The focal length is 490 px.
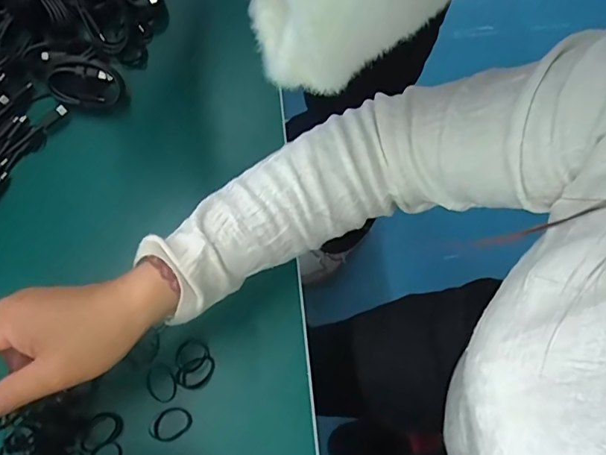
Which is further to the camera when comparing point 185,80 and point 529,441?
point 185,80

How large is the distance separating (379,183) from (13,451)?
0.335 m

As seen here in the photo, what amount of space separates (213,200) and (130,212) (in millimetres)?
175

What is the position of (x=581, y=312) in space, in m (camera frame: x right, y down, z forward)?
(0.127, 0.039, 0.221)

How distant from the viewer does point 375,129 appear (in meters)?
0.326

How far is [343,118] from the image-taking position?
337mm

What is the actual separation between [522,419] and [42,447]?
13.37 inches

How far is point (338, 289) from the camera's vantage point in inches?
44.36

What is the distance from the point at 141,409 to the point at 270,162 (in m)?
0.219

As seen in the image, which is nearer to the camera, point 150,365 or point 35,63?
point 150,365

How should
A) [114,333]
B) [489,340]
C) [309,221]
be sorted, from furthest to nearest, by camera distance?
[309,221] → [114,333] → [489,340]

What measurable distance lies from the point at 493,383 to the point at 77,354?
0.768ft

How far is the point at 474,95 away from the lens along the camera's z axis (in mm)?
285

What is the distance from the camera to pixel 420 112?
1.003 feet

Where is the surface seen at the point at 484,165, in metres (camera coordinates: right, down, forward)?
(0.103, -0.035, 0.276)

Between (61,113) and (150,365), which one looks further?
(61,113)

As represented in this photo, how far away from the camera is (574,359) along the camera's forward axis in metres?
0.221

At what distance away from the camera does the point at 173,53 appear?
18.24 inches

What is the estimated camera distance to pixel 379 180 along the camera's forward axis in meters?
0.337

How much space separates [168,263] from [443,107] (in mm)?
194

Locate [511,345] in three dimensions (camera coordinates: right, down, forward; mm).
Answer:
(107, 61, 249)

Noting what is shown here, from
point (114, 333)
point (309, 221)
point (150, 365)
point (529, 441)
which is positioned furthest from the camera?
point (150, 365)

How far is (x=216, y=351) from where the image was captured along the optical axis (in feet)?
1.288
